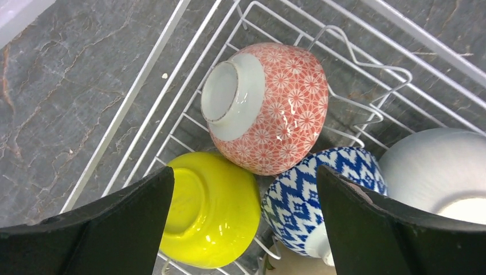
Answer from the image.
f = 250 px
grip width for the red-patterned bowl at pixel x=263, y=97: 9.6 cm.
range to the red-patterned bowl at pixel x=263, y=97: 16.7 cm.
